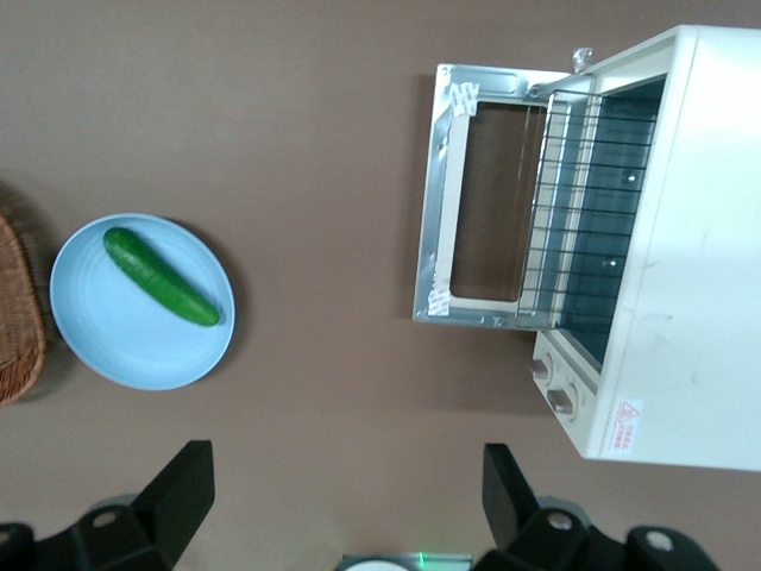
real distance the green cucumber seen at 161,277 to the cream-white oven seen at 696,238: 54.3 cm.
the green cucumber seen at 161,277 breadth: 4.2 cm.
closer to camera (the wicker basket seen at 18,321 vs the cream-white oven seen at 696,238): The cream-white oven.
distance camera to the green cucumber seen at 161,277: 54.2 cm.
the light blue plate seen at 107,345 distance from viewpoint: 59.3 cm.
